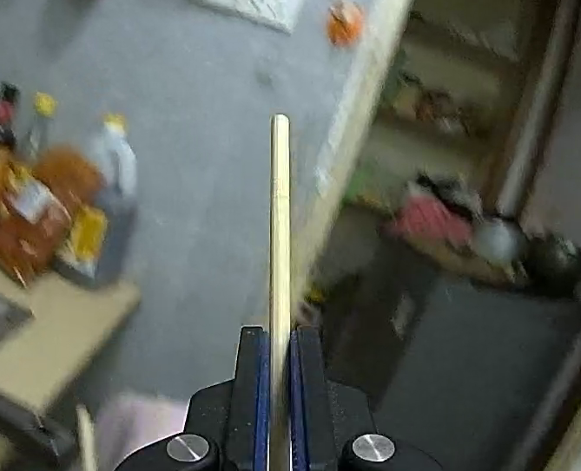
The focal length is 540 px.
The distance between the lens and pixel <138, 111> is 79 cm.
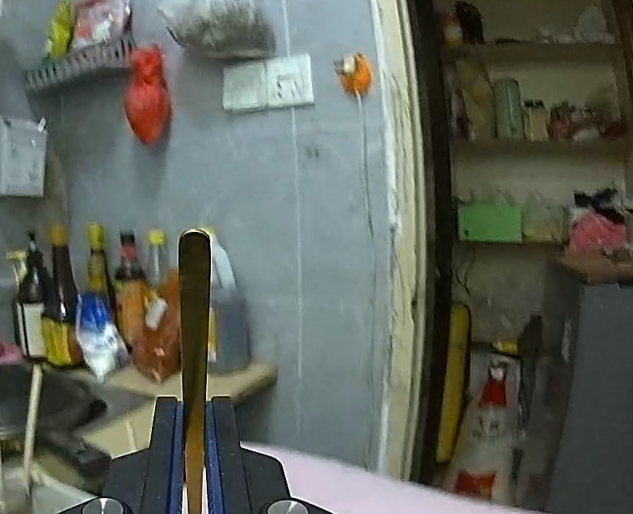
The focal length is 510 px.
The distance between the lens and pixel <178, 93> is 95 cm.
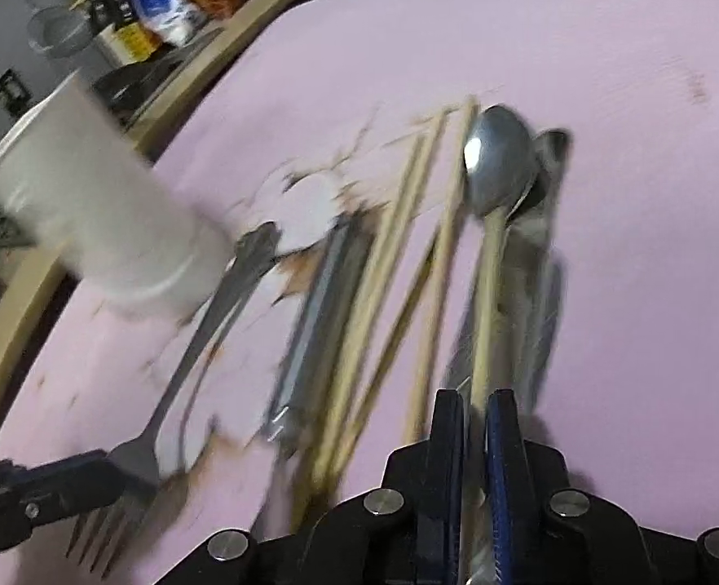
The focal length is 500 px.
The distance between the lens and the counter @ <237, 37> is 60 cm.
